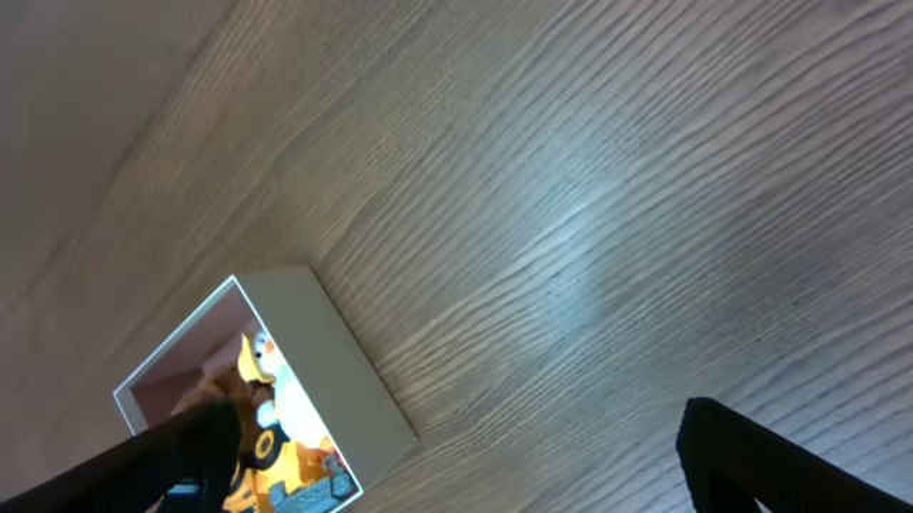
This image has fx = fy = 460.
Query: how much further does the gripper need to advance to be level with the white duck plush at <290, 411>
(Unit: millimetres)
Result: 216 mm.
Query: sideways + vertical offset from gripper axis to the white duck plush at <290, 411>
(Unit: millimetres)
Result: 134 mm to the left, 201 mm down.
